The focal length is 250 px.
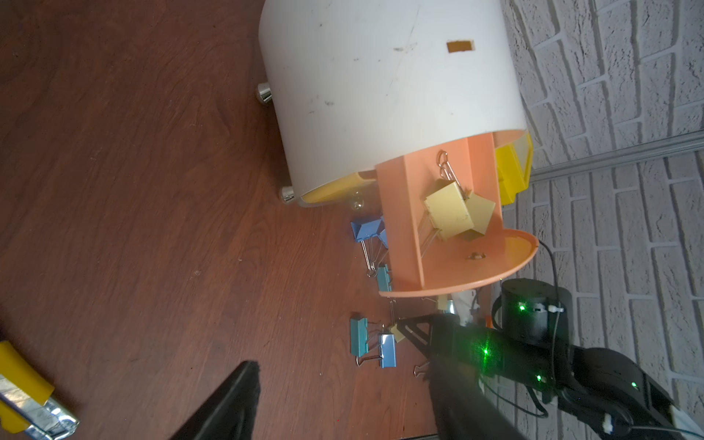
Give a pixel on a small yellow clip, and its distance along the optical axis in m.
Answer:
(397, 333), 0.450 m

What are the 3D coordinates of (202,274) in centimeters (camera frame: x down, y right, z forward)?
(5.0, -15.5, 26.4)

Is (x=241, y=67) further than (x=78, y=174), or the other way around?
(x=241, y=67)

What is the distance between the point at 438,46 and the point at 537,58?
1.806 feet

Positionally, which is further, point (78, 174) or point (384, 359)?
point (384, 359)

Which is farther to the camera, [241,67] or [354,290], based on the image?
[354,290]

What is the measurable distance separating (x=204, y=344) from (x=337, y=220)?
0.224m

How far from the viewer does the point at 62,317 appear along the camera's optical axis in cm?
19.7

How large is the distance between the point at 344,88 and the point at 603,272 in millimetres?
830

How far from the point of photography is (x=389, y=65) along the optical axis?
16.4 centimetres

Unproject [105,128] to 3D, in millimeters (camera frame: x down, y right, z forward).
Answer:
(-82, -219, 224)

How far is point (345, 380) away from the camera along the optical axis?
37.3cm

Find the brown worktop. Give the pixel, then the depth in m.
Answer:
(133,191), 0.232 m

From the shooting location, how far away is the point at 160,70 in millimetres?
254

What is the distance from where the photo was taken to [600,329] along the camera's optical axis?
0.604 meters

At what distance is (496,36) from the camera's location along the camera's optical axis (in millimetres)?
182

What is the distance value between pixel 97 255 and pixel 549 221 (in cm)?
99.8

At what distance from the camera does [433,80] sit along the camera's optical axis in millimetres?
162

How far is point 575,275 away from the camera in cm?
67.3
